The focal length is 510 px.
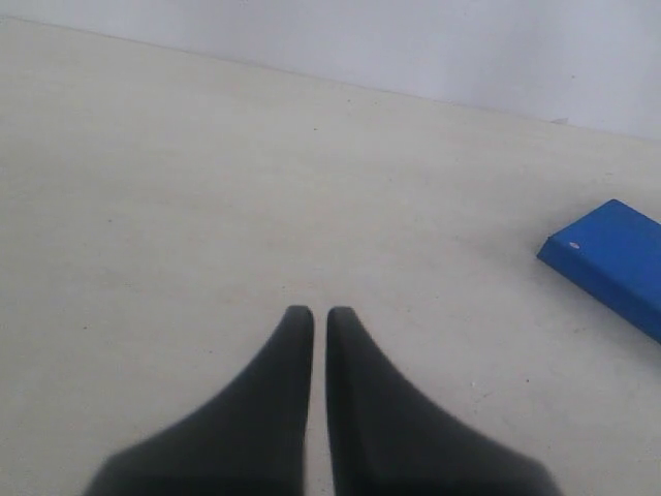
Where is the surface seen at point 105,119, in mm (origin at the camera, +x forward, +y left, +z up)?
(471, 205, 97)

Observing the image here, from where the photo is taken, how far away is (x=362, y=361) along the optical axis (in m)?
0.091

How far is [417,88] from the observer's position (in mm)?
642

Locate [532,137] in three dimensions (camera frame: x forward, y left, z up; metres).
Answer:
(0.609, -0.243, 0.104)

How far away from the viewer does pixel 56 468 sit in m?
0.233

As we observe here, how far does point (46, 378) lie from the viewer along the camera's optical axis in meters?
0.266

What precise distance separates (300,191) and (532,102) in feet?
1.246

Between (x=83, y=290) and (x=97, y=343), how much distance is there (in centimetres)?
4.3

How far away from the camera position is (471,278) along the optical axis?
0.387 meters

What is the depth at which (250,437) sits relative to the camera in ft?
0.205

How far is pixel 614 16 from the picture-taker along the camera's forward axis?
0.585m

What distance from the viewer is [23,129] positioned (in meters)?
0.435

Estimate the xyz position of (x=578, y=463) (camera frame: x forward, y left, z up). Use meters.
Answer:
(0.282, -0.137, -0.131)

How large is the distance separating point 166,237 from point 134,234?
2.2 centimetres

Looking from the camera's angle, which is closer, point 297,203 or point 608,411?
point 608,411

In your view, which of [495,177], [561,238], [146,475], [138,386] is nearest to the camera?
[146,475]

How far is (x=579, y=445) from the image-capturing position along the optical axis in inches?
11.45

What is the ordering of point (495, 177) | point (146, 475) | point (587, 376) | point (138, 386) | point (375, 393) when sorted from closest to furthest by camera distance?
1. point (146, 475)
2. point (375, 393)
3. point (138, 386)
4. point (587, 376)
5. point (495, 177)

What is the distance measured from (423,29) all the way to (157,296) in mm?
446

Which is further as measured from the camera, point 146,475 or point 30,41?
point 30,41

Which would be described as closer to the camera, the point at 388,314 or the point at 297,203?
the point at 388,314

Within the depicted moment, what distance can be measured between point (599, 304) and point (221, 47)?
1.598 feet

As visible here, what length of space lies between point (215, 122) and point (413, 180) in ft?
0.665
